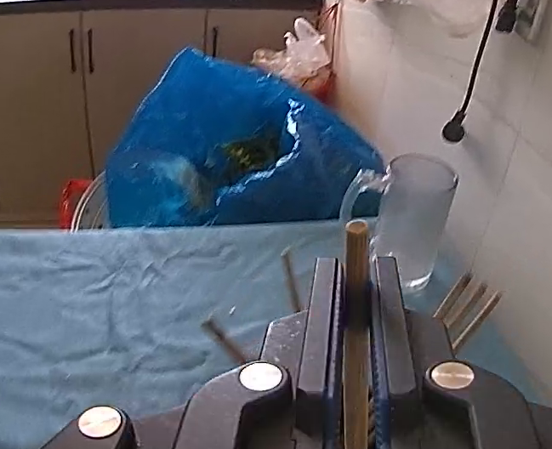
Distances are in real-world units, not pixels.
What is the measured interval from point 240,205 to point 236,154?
23.8cm

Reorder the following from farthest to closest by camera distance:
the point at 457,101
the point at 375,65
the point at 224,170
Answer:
the point at 375,65
the point at 224,170
the point at 457,101

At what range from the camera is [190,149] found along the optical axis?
89.0cm

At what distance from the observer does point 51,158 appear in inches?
61.88

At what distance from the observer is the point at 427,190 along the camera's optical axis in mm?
566

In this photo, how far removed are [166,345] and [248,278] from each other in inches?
5.41

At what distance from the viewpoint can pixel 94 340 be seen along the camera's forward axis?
1.706ft

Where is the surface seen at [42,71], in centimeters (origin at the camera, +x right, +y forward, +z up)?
(-70.6, 138.9, 41.9)

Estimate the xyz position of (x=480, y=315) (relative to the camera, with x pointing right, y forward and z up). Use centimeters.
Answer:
(13.5, 32.9, -6.4)

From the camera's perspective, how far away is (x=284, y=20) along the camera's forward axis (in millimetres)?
1448

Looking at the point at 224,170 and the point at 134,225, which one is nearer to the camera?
the point at 134,225

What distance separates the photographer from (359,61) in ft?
3.905

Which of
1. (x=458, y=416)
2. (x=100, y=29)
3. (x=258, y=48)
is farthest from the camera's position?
(x=258, y=48)

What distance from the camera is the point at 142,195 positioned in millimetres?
829

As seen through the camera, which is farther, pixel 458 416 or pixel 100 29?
pixel 100 29

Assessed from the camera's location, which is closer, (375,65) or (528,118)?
(528,118)

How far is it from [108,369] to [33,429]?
10.3 centimetres

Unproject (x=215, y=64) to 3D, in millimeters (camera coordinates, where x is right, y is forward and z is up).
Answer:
(-105, 837, 262)

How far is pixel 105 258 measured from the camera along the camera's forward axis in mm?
617

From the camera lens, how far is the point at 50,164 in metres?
1.583

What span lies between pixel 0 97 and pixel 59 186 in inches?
14.24

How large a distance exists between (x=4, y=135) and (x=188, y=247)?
1167mm

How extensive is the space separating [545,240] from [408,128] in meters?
0.428
